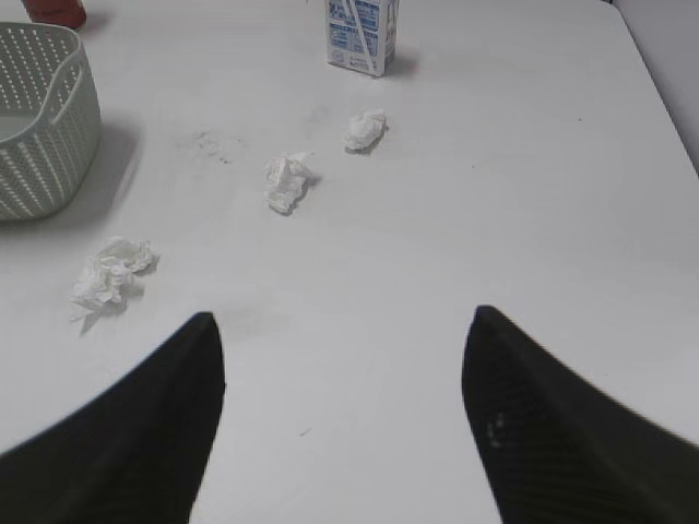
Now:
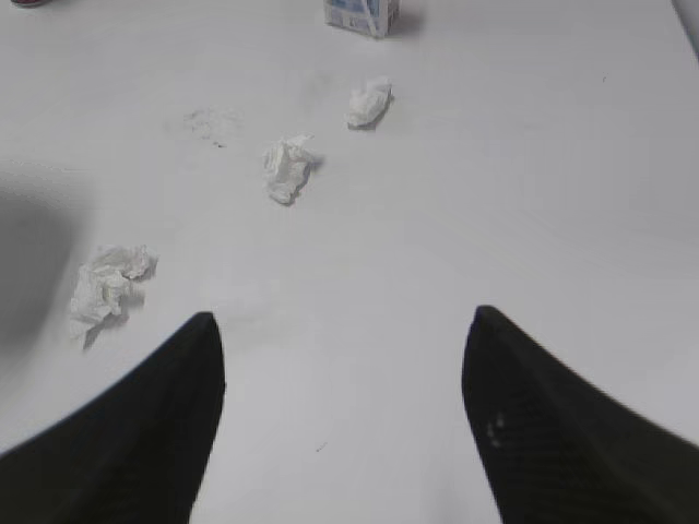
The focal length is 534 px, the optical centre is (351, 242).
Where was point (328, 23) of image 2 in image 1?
[329, 62]
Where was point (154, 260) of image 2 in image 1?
[156, 257]
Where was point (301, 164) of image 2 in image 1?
[301, 179]
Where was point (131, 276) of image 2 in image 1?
[133, 269]
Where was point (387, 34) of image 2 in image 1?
[383, 73]
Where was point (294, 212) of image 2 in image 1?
[292, 221]
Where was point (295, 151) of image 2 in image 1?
[296, 165]
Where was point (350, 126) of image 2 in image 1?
[347, 149]
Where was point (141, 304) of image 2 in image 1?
[140, 296]
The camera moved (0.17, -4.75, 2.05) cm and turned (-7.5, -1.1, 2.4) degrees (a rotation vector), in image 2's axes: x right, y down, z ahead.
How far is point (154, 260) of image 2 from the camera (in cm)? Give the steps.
Match in image 1: (156, 257)
Lens distortion: small
With the camera's turn undone = (156, 257) rotated by (7.5, 1.1, -2.4) degrees = (166, 195)
Disparity in y = 195 - 260 = -65 px
Pixels from centre = 195 - 242 = -47 px
Depth = (focal length · move down - pixels from centre · move ahead) / disparity = (534 · (-4.75) - (-47) · 2.05) / (-65) = (-2536.5 - (-96.35)) / (-65) = -2440.15 / (-65) = 37.5 cm
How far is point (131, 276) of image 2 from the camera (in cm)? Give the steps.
Match in image 1: (133, 269)
Lens distortion: small
With the camera's turn undone = (133, 269) rotated by (7.5, 1.1, -2.4) degrees = (145, 208)
Disparity in y = 208 - 276 = -68 px
Pixels from centre = 208 - 242 = -34 px
Depth = (focal length · move down - pixels from centre · move ahead) / disparity = (534 · (-4.75) - (-34) · 2.05) / (-68) = (-2536.5 - (-69.7)) / (-68) = -2466.8 / (-68) = 36.3 cm
